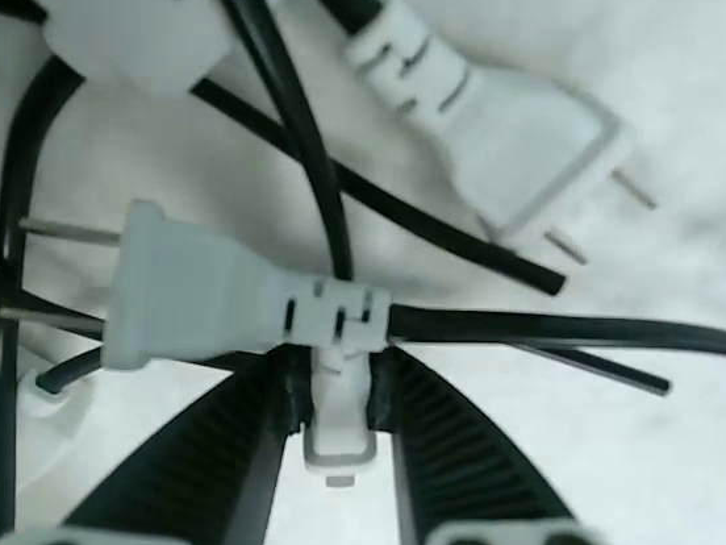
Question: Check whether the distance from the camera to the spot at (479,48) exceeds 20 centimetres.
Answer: no

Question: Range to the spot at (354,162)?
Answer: 9.9 centimetres

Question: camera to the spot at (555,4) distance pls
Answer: 8.1 centimetres

